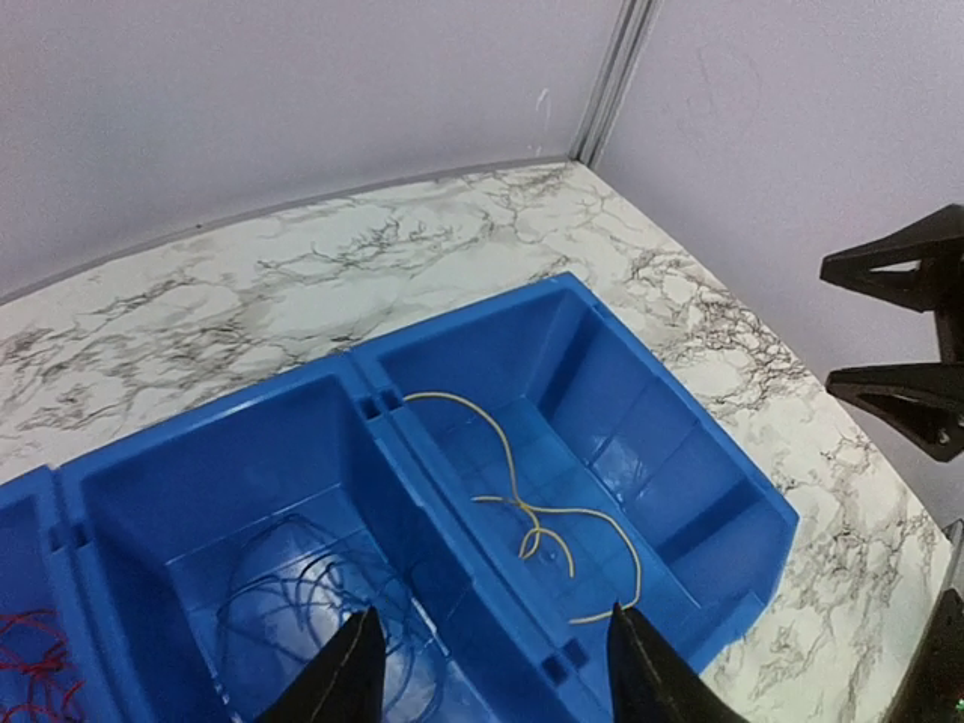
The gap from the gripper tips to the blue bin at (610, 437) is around 243 millimeters.
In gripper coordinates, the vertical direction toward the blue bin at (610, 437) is down.
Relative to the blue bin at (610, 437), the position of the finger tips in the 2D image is lower.
